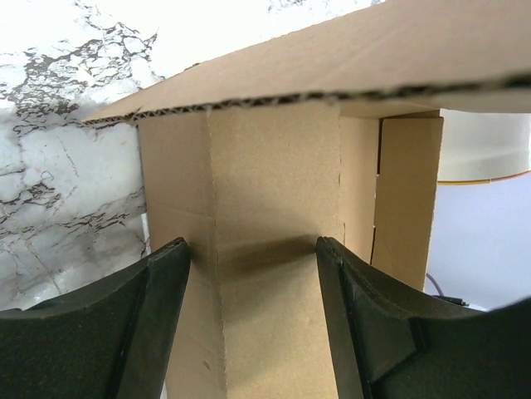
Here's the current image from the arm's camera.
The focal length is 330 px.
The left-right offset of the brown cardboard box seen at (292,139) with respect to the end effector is 18 millimetres right.
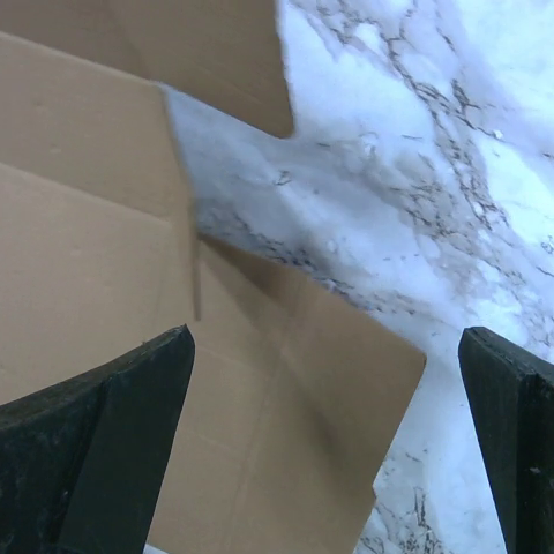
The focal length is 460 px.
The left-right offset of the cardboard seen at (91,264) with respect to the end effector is 127 millimetres left.
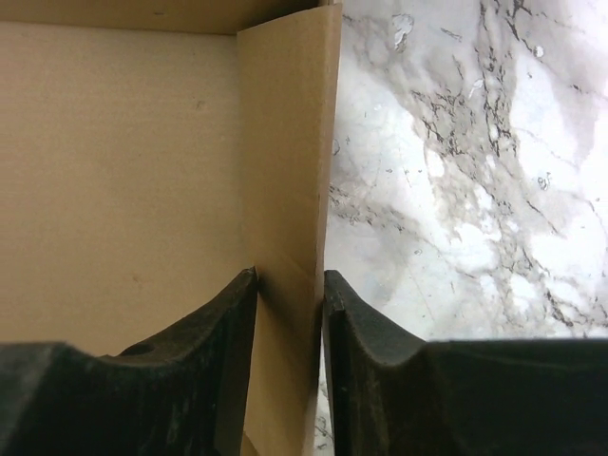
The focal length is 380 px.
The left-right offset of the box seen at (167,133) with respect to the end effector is 47 millimetres left.
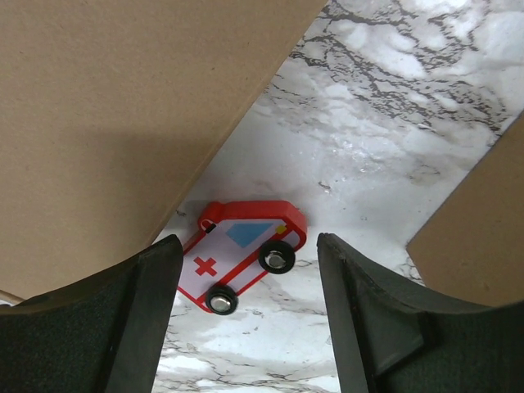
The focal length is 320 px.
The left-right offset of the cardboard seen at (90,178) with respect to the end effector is 64 millimetres left.
